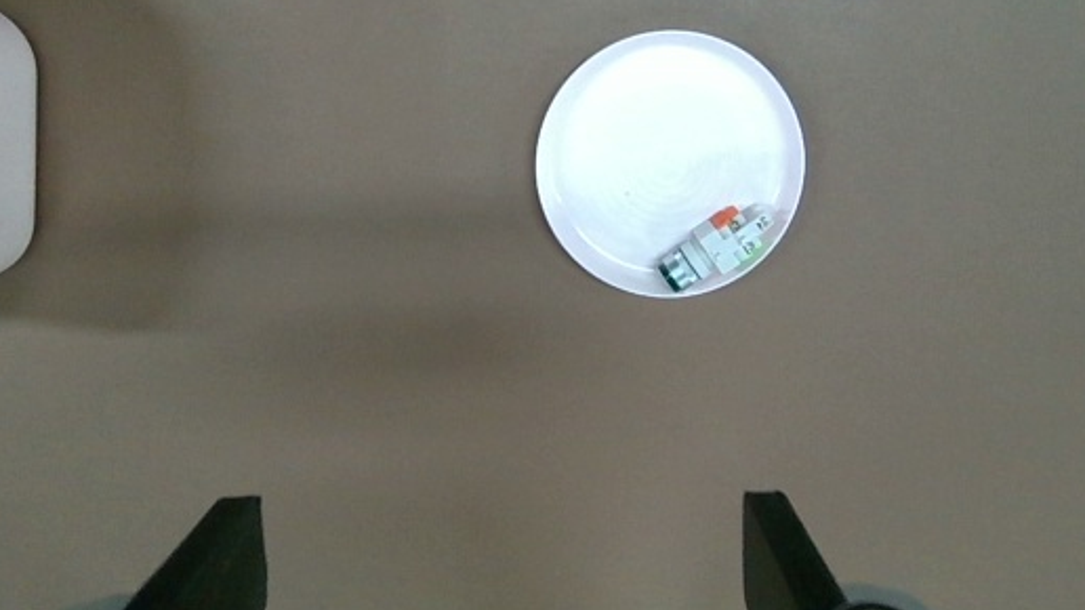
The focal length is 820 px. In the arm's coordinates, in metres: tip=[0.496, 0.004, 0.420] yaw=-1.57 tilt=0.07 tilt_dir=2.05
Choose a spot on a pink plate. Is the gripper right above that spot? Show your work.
Pink plate: at (636, 137)
Going straight down, the gripper lands at: (573, 210)
Gap right in the image ~ 0.044 m
Gap up in the image ~ 0.051 m
Image right, in the arm's axes = (cos(yaw), sin(yaw)) = (cos(-1.57), sin(-1.57)) = (0.001, -1.000)
Image up, in the arm's axes = (-sin(yaw), cos(yaw)) = (1.000, 0.001)
Move = gap right * image right + gap up * image up = 0.044 * (0.001, -1.000) + 0.051 * (1.000, 0.001) = (0.051, -0.044) m
Goal = tip + move = (0.496, 0.004) + (0.051, -0.044) = (0.547, -0.040) m
Length of the move = sqrt(0.051**2 + (-0.044)**2) = 0.067 m
Lined up (within 0.02 m)? 0.067 >= 0.02, so no
